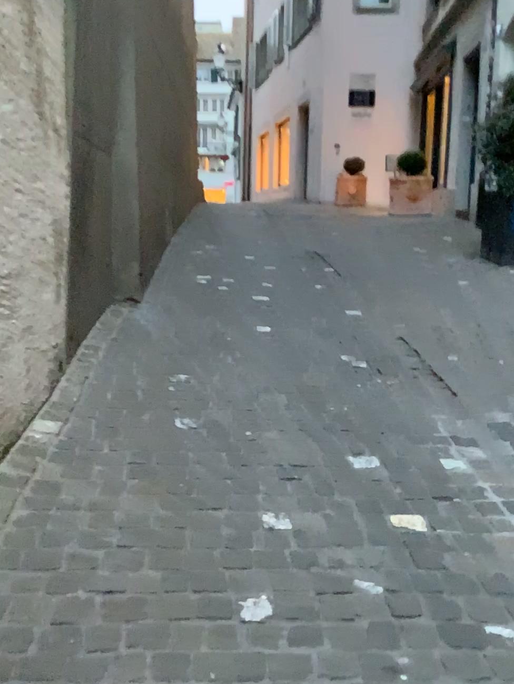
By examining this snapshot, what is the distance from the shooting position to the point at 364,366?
404 centimetres

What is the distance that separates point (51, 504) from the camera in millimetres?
2497

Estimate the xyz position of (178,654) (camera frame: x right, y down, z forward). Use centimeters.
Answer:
(-18, 71, 188)

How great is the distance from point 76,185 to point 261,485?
6.53ft

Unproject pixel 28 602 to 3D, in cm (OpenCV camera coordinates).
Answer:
(-56, 64, 203)

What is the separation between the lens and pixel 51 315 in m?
3.42

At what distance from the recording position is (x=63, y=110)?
3.65m

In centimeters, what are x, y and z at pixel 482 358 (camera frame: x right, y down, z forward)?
(116, 8, 423)

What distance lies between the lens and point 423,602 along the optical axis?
2121 mm

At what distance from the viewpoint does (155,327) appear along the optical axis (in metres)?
4.58

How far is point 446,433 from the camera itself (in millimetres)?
3248

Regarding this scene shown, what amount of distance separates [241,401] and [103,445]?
0.72 meters

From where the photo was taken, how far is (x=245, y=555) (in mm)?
2302

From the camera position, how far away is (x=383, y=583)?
7.23ft

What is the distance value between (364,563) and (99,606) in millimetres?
732
